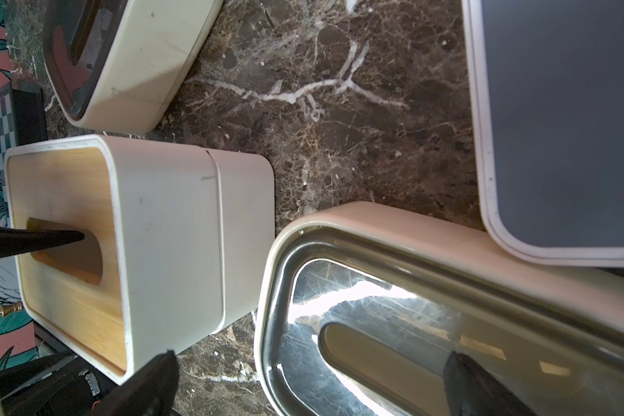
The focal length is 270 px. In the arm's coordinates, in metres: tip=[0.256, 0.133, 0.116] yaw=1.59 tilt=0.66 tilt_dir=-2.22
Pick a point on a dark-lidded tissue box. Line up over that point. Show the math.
Dark-lidded tissue box: pixel (408, 298)
Spot straight below the gripper: (354, 320)
Gap right in the picture ≈ 0.024 m
Gap up in the picture ≈ 0.015 m
Picture right, in the arm's axes = (cos(yaw), sin(yaw)) = (cos(1.59), sin(1.59)) = (-0.019, 1.000)
Picture up, in the arm's axes = (-sin(yaw), cos(yaw)) = (-1.000, -0.019)
Move = gap right × picture right + gap up × picture up = 0.024 × (-0.019, 1.000) + 0.015 × (-1.000, -0.019) = (-0.015, 0.024) m
Goal = tip + move = (0.256, 0.133) + (-0.015, 0.024) = (0.241, 0.157) m
Distance to move = √((-0.015)² + 0.024²) = 0.028 m
Lined up before the move (within 0.02 m)? 0.028 ≥ 0.02, so no
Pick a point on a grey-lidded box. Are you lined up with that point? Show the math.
Grey-lidded box: pixel (597, 108)
Spot straight below the gripper: (354, 320)
Gap right in the picture ≈ 0.079 m
Gap up in the picture ≈ 0.082 m
Picture right, in the arm's axes = (cos(yaw), sin(yaw)) = (cos(1.59), sin(1.59)) = (-0.019, 1.000)
Picture up, in the arm's axes = (-sin(yaw), cos(yaw)) = (-1.000, -0.019)
Move = gap right × picture right + gap up × picture up = 0.079 × (-0.019, 1.000) + 0.082 × (-1.000, -0.019) = (-0.084, 0.077) m
Goal = tip + move = (0.256, 0.133) + (-0.084, 0.077) = (0.172, 0.210) m
Distance to move = √((-0.084)² + 0.077²) = 0.114 m
Lined up (within 0.02 m)? 0.114 ≥ 0.02, so no
